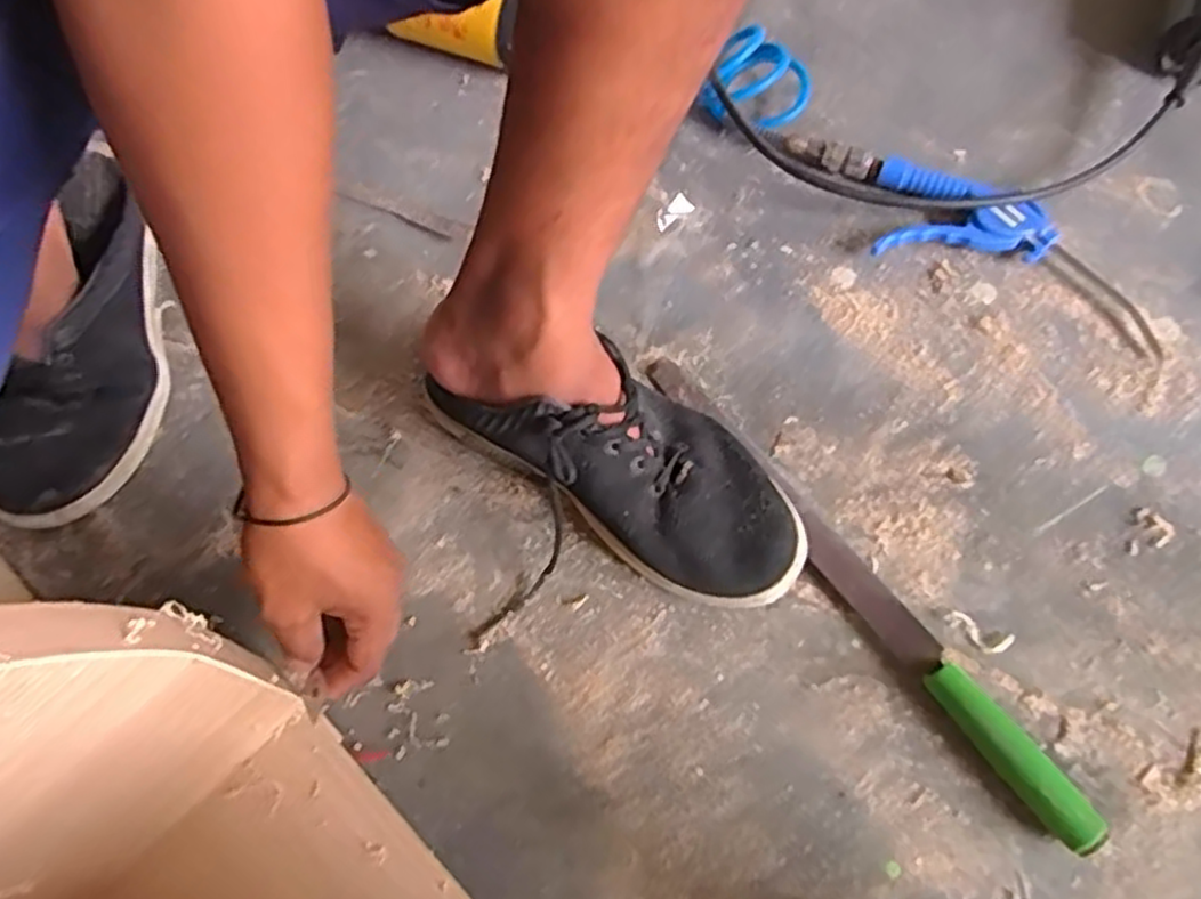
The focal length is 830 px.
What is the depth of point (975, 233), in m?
0.59
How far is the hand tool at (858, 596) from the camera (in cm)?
49.2
